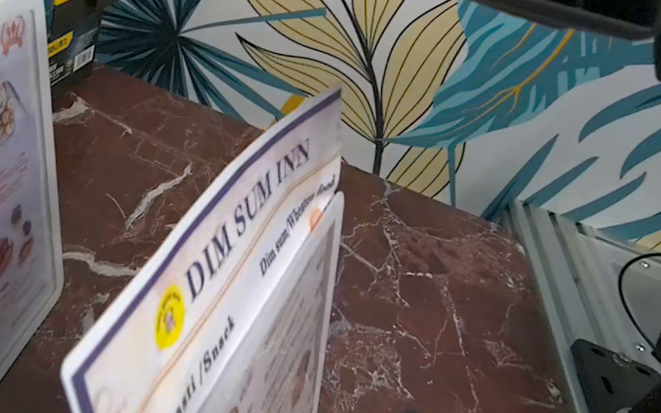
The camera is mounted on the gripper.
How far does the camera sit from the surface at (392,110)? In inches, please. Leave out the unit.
28.8
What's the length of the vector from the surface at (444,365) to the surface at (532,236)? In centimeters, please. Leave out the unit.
26.6
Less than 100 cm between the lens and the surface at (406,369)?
Yes.
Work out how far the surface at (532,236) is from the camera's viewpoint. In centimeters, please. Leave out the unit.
72.8
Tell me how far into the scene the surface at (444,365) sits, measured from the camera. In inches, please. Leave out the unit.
20.2
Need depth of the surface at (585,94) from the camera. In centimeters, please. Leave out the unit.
70.3
